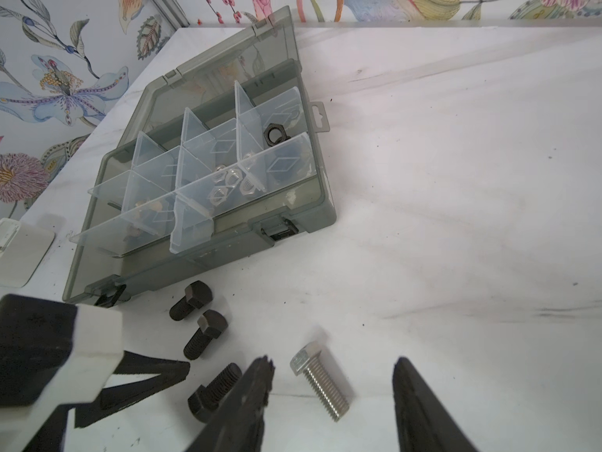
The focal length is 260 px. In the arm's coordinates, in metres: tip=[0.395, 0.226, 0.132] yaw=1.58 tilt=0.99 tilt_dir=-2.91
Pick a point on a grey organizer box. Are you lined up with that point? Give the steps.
Grey organizer box: pixel (205, 259)
Where the gripper would land if it went straight down: (376, 370)
Offset right in the picture ~ -0.155 m
Offset up in the picture ~ 0.092 m
Picture right, in the arm's axes = (cos(yaw), sin(yaw)) = (cos(1.58), sin(1.58)) = (-0.009, 1.000)
Picture up, in the arm's axes = (-sin(yaw), cos(yaw)) = (-1.000, -0.009)
Move = offset right * picture right + offset up * picture up = -0.155 * (-0.009, 1.000) + 0.092 * (-1.000, -0.009) = (-0.091, -0.156) m
Goal = tip + move = (0.395, 0.226) + (-0.091, -0.156) = (0.304, 0.070) m
Length of the move = sqrt((-0.091)**2 + (-0.156)**2) = 0.181 m
Lined up (within 0.02 m)? 0.181 >= 0.02, so no
